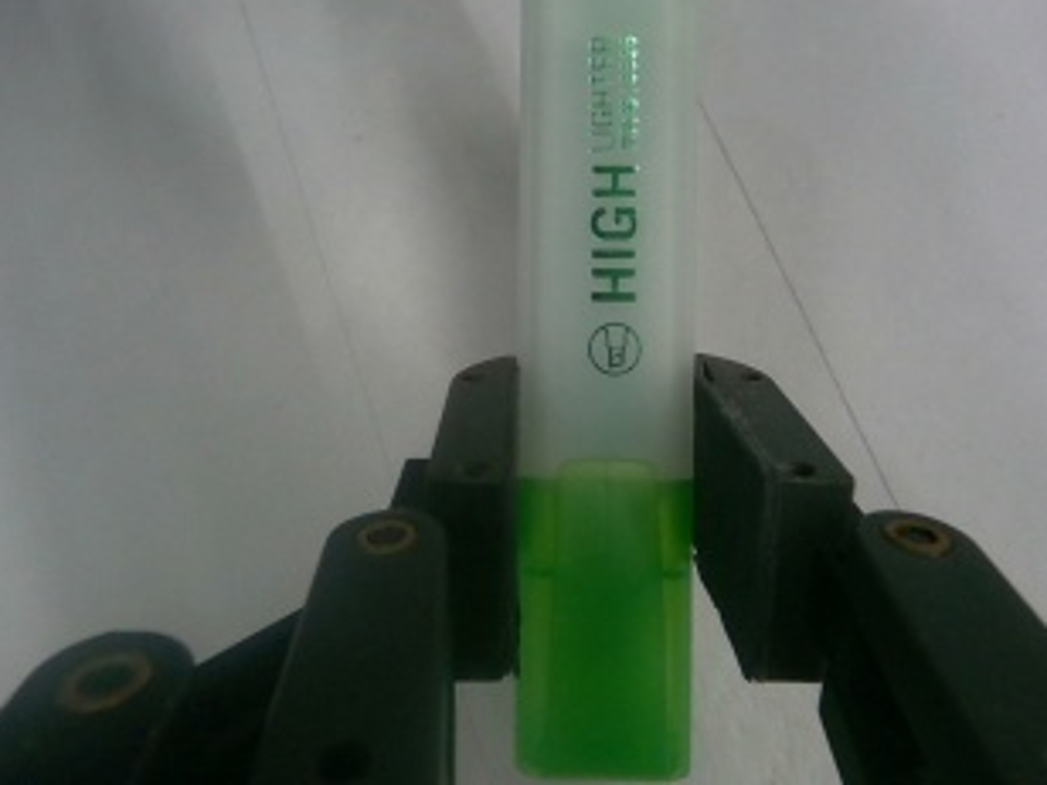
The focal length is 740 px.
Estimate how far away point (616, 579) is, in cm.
8.3
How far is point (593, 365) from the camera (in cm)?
8.5
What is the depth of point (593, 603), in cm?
8.3
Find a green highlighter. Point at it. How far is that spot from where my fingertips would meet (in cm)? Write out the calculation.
Where the fingertips would meet: at (597, 433), depth: about 11.2 cm
Green highlighter: at (606, 25), depth: about 8.3 cm
Ahead = object depth - fingertip depth = 8.3 - 11.2 = -2.9 cm
Right of the fingertips: about -0.1 cm
Down from the fingertips: about -4.8 cm
Distance = sqrt(ahead^2 + right^2 + down^2) = sqrt((-2.9)^2 + (-0.1)^2 + (-4.8)^2) = 5.6 cm
